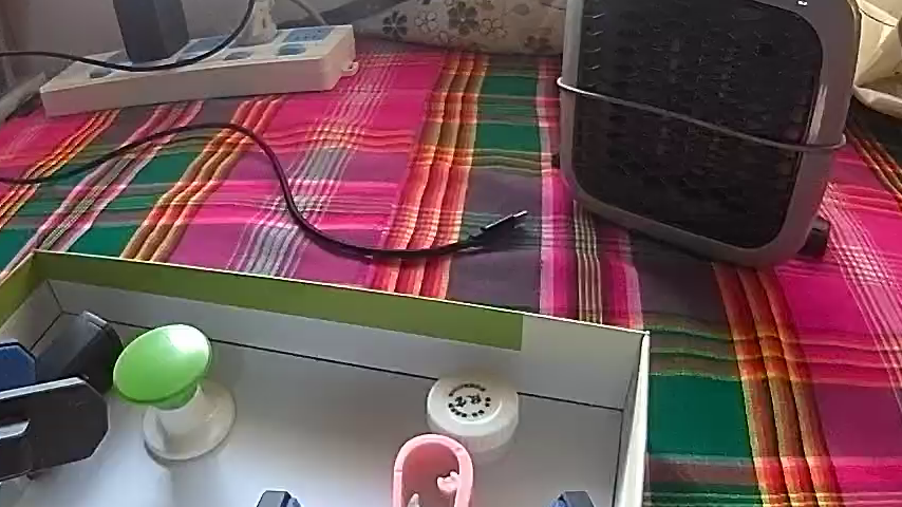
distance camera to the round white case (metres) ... 0.184
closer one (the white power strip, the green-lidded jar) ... green-lidded jar
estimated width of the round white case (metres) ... 0.028
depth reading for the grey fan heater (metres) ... 0.212
